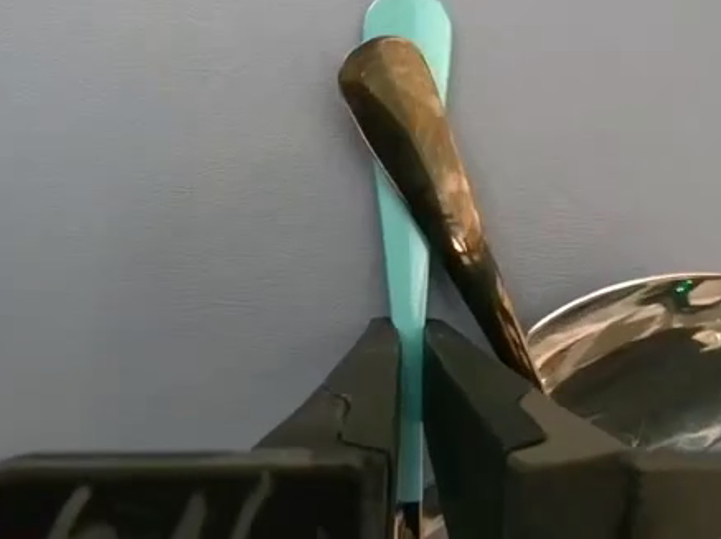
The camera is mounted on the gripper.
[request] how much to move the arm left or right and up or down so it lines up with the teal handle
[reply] Left: 0.002 metres; up: 0.063 metres.
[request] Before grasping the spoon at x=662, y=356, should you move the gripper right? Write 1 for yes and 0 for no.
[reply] 1
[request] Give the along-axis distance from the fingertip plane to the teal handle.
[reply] Around 0.012 metres.
